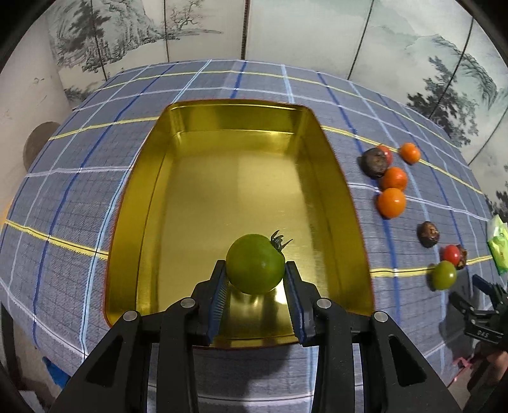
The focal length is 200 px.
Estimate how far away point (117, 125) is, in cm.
24.5
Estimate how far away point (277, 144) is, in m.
0.233
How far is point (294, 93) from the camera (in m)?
0.326
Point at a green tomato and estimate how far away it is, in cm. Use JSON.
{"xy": [254, 264], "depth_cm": 10.6}
